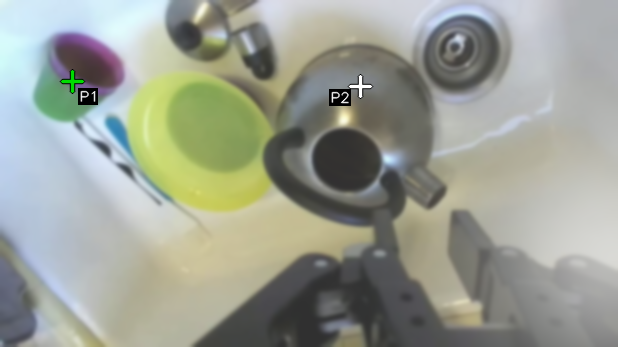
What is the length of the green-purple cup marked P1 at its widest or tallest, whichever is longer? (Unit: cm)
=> 11.0 centimeters
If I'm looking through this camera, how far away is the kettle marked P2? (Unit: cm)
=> 39.7 centimeters
